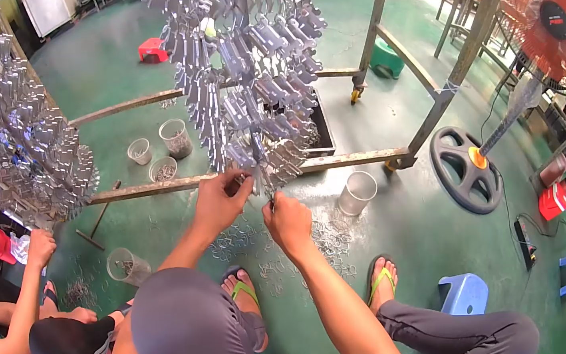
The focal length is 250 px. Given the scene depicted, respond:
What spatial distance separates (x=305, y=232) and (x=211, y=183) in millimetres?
192

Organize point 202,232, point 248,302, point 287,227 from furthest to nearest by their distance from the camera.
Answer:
point 248,302, point 287,227, point 202,232

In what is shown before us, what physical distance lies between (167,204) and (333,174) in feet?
2.091

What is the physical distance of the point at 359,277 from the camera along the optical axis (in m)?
0.716

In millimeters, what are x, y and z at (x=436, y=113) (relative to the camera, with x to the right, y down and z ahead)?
(469, -194, 621)

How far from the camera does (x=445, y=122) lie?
1086 millimetres

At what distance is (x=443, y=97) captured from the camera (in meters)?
0.567

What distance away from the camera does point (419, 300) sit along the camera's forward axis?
67.0 cm

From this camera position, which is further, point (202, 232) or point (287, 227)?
point (287, 227)

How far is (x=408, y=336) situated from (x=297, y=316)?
32.4cm

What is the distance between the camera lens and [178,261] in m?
0.362

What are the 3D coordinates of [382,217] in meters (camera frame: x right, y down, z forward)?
(0.357, 0.143, 0.823)

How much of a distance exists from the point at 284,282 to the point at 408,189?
0.597m

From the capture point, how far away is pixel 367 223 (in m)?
0.815

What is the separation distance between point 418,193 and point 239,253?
721mm

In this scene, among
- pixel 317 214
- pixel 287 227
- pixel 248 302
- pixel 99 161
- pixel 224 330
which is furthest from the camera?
pixel 99 161

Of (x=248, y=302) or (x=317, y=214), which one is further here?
(x=317, y=214)

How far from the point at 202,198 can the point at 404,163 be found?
0.740 m

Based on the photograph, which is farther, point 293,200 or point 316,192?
point 316,192

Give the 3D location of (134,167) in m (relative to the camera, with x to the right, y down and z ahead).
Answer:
(-0.629, -0.043, 0.911)

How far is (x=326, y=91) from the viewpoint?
1.141 meters

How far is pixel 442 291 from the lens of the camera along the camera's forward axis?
2.227 ft

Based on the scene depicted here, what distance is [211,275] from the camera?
685 millimetres
